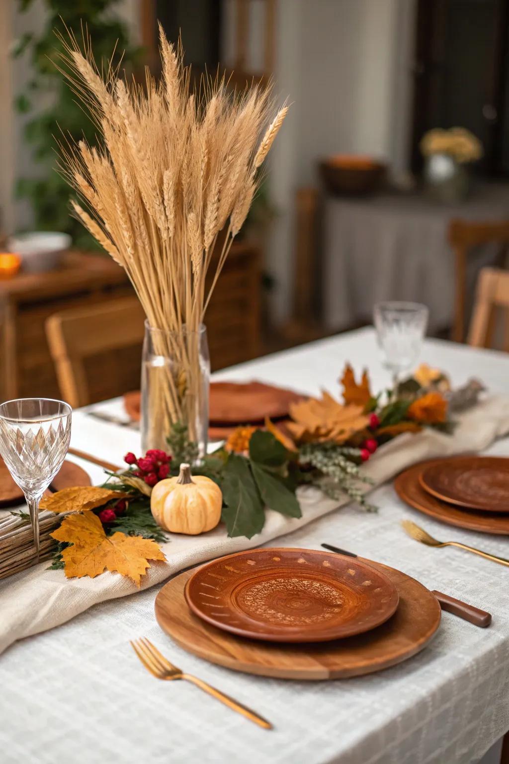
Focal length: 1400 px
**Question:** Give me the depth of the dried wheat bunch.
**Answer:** 174 cm.

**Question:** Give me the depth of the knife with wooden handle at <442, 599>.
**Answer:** 162 cm.

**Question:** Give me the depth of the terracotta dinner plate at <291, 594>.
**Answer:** 160 cm.

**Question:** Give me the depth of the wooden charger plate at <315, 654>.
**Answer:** 149 cm.

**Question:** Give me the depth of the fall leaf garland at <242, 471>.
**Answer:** 185 cm.

